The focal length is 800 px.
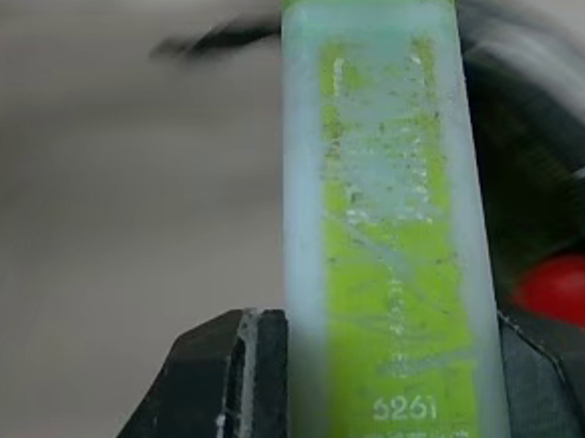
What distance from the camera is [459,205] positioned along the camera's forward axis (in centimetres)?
9.5

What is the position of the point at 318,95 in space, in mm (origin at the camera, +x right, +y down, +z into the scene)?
(3, -16, 105)

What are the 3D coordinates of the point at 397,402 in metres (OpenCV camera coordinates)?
(0.011, 0.020, 0.083)

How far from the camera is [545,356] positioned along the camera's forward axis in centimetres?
7.9

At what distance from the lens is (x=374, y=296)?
0.295 feet

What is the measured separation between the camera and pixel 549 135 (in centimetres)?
16.7

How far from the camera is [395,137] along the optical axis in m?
0.101

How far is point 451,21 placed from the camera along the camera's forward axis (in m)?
0.111

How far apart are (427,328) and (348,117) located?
0.031 m

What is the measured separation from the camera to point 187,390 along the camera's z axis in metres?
0.076

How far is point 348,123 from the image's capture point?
10.2cm

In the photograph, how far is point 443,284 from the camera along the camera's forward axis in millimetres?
90

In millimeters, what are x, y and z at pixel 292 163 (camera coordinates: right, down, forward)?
(0, -7, 102)
